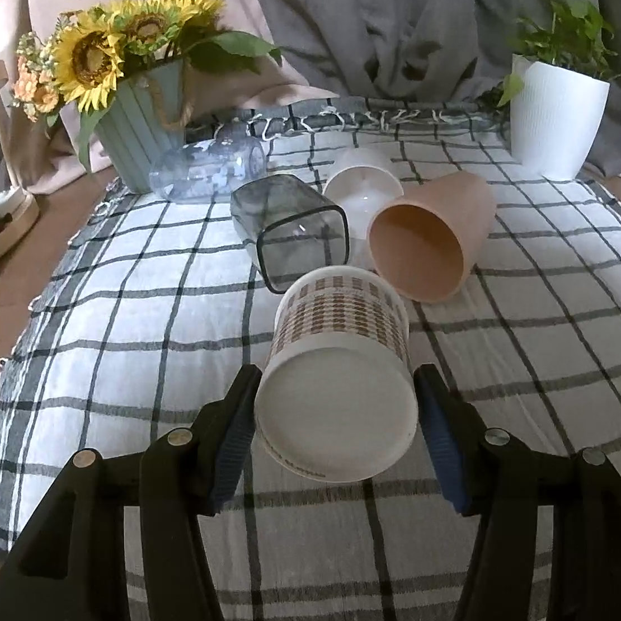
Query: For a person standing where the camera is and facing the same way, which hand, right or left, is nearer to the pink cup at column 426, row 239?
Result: right
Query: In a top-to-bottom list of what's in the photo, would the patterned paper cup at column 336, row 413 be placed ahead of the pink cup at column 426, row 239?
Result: no
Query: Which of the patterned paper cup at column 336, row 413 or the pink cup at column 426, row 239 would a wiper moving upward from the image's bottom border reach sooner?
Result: the patterned paper cup
